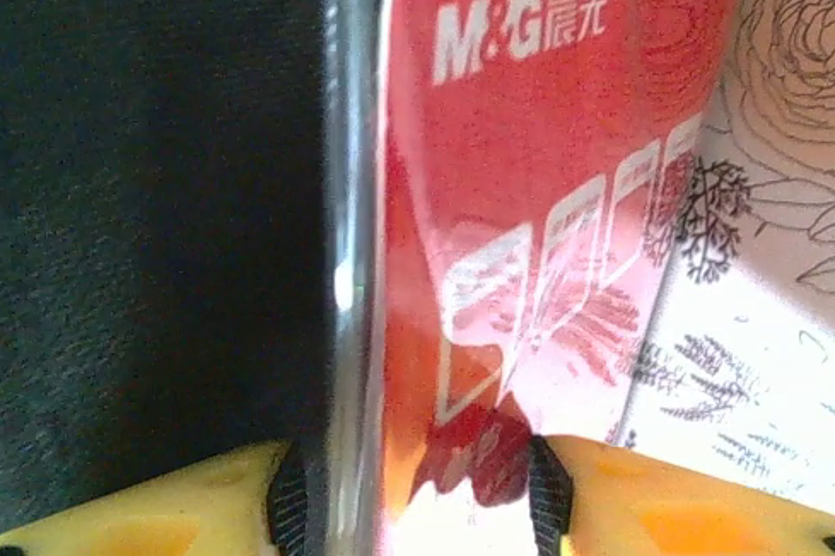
How far away is the book at (542,147) from the hand's fingertips, in centimetres? Tell me briefly.

Looks like 4.9 cm.

